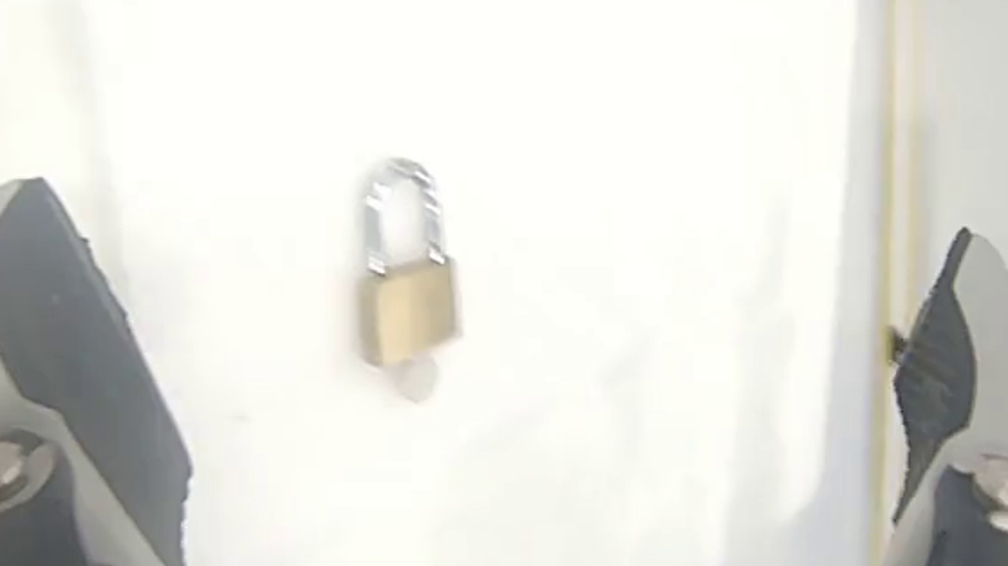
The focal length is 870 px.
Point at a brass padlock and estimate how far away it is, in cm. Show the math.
Position in the image: (405, 304)
Edge pixels: (409, 161), (409, 360)
Size in pixels = 360 - 161 = 199 px
True size ≈ 7.9 cm
Depth = focal length * true size / size in pixels = 870 * 7.9 / 199 = 34.5 cm
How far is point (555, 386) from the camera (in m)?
0.439
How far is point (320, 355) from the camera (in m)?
0.314
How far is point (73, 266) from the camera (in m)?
0.098
